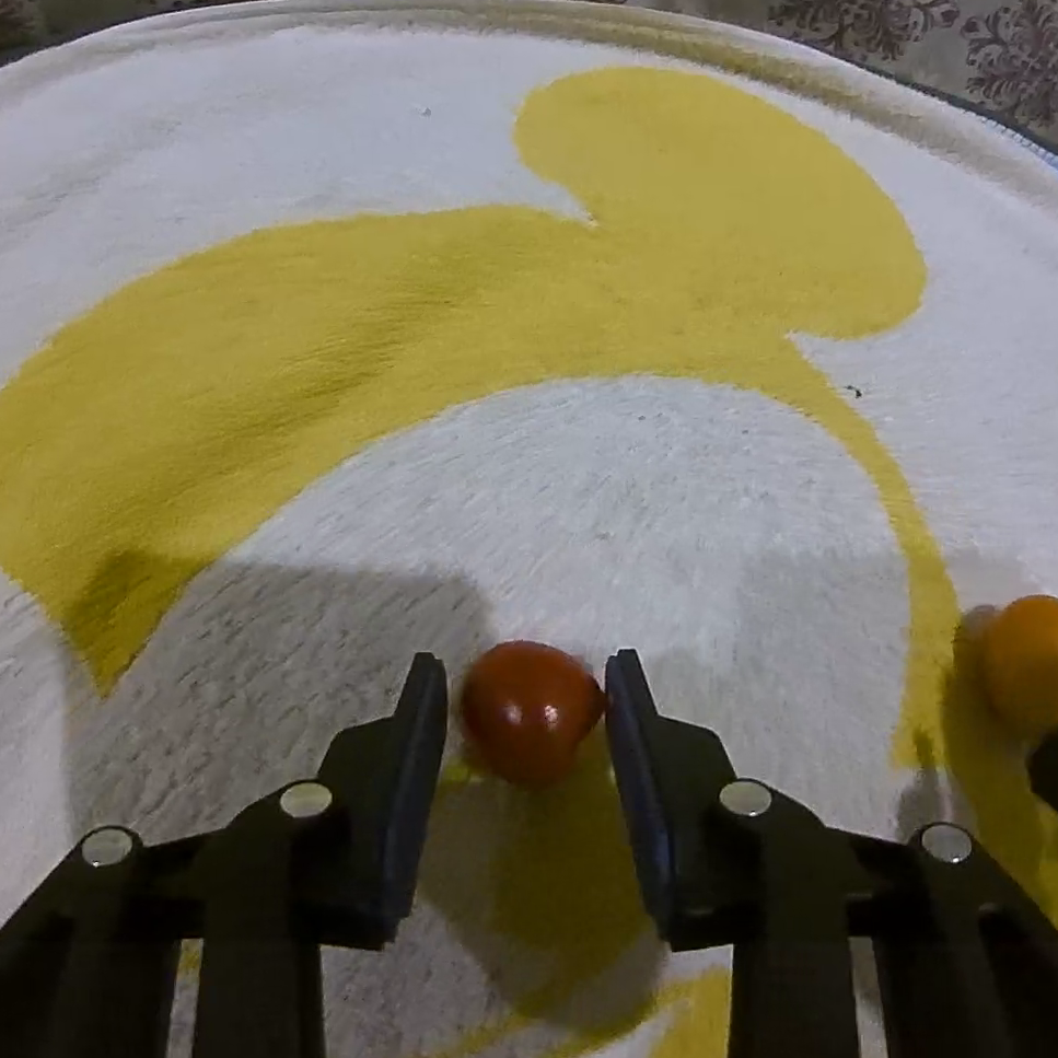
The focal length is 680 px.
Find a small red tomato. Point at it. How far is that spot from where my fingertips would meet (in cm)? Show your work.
Where the fingertips would meet: at (524, 675), depth: about 13.1 cm
Small red tomato: at (529, 704), depth: about 12.0 cm
Ahead = object depth - fingertip depth = 12.0 - 13.1 = -1.1 cm
Right of the fingertips: about 0.1 cm
Down from the fingertips: about 0.3 cm
Straight-line distance = sqrt(ahead^2 + right^2 + down^2) = sqrt((-1.1)^2 + 0.1^2 + 0.3^2) = 1.1 cm
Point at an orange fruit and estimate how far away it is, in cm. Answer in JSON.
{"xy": [1038, 654], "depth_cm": 13.0}
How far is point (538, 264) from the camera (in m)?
0.174
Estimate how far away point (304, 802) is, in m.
0.077
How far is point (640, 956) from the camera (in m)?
0.119
